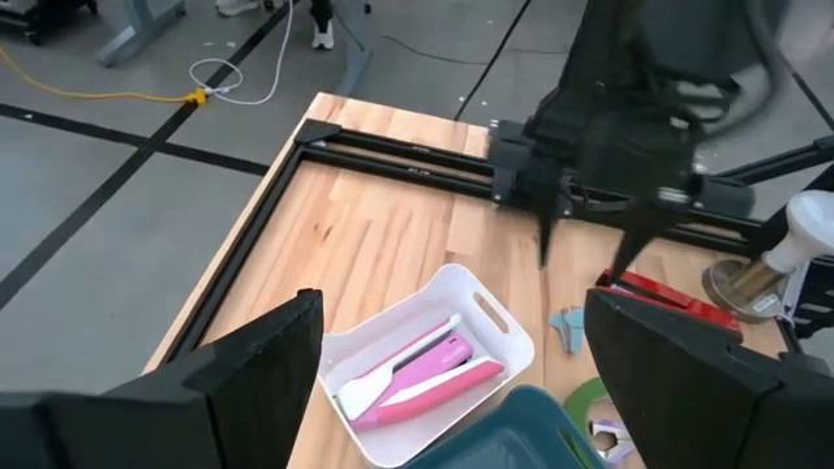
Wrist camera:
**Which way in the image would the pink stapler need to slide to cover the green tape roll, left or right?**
right

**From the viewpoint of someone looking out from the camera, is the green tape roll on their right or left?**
right

